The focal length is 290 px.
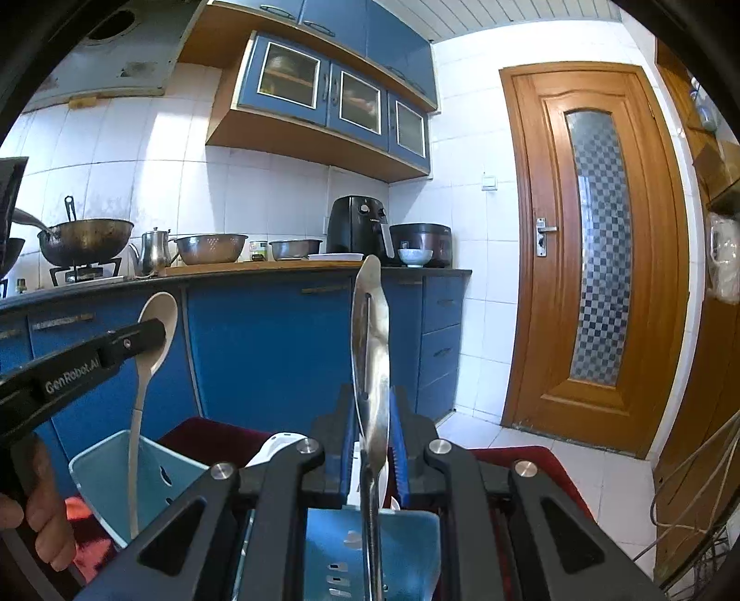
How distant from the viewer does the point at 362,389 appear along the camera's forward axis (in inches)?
4.46

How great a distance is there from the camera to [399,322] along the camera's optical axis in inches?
40.50

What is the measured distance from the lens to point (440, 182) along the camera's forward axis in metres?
1.41

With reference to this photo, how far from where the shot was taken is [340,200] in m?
1.11

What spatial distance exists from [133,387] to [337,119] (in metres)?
1.11

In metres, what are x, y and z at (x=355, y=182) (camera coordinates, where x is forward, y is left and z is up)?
(1.440, 0.084, 0.766)

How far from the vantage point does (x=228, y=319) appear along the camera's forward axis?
568mm

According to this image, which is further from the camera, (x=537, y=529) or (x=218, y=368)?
(x=218, y=368)

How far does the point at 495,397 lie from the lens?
1.37 meters

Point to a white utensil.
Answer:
(273, 446)

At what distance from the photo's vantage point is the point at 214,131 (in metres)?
0.74

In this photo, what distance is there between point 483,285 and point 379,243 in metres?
0.59

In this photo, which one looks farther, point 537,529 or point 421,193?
point 421,193

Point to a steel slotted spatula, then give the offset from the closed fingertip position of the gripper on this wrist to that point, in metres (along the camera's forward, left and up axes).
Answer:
(370, 333), offset (-0.003, 0.001, 0.031)

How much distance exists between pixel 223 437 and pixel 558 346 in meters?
1.32

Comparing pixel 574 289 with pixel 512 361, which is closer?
pixel 574 289

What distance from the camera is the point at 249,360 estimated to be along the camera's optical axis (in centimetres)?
61.8

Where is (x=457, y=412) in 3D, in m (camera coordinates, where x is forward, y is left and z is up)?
(1.527, -0.496, -0.524)

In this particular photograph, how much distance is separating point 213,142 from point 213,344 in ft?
2.81
